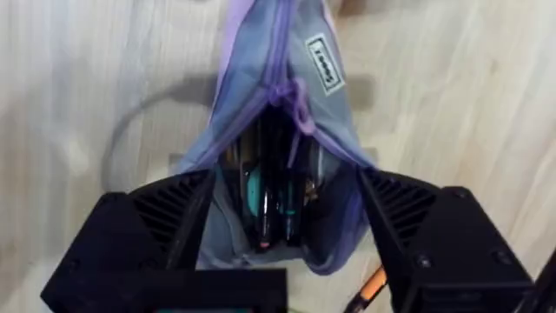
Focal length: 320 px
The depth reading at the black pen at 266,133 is 221 millimetres.
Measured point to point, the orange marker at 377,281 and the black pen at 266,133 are 196 millimetres apart.
